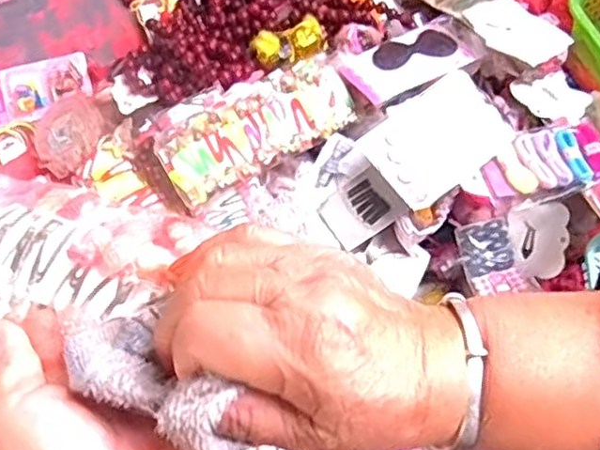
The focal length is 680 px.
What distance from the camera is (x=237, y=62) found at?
832mm

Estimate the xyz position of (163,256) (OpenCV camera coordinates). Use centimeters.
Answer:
(-6.1, 1.4, 30.3)

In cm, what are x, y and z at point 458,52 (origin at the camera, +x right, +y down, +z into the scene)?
(17.5, -18.9, 77.5)

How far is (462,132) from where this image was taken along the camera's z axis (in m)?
0.741

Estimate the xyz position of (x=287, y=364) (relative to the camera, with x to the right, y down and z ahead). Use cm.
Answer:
(-0.4, 4.6, 22.4)

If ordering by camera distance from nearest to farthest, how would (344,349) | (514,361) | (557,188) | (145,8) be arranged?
(344,349), (514,361), (557,188), (145,8)

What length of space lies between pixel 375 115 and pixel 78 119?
0.360m

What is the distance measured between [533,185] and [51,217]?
0.524 m

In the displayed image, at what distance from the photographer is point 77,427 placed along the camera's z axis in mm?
250

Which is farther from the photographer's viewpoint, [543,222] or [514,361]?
[543,222]

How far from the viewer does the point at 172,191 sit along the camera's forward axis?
767 millimetres

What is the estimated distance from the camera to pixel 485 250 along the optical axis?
0.749 m

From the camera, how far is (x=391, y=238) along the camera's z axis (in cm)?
75.7

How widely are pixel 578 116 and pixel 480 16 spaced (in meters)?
0.161

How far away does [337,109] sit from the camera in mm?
775

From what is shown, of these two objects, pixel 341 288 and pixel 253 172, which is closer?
pixel 341 288

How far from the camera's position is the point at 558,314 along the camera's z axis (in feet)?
0.895

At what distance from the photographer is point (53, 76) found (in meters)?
0.879

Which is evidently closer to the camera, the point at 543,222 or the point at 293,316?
the point at 293,316

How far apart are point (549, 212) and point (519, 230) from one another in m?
0.035

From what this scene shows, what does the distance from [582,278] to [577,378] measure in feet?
1.830

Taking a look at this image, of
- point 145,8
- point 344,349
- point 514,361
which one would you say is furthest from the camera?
point 145,8

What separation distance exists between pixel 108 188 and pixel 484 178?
410 mm
